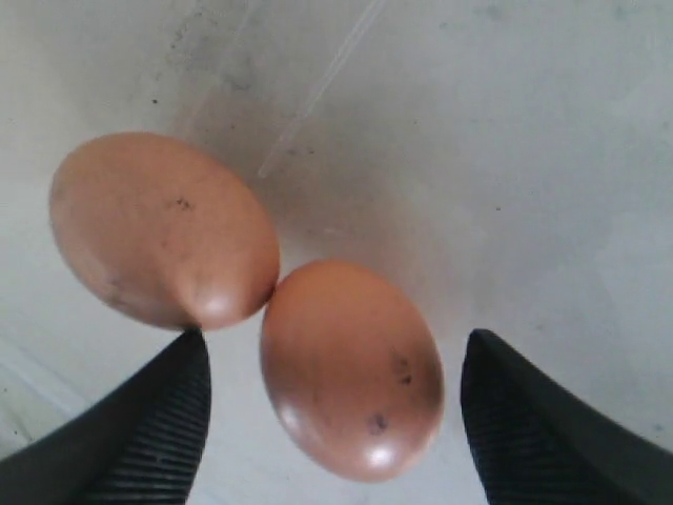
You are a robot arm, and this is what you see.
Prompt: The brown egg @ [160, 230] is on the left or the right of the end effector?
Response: Left for the brown egg @ [160, 230].

